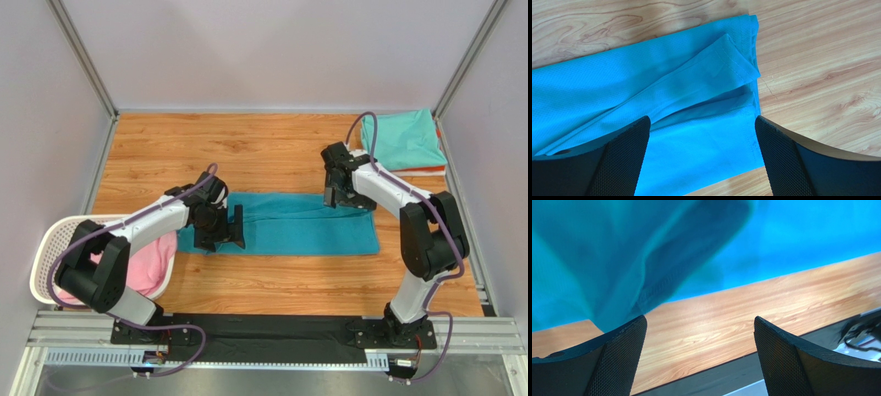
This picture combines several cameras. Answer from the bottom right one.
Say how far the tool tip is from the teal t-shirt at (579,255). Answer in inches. 3.8 inches
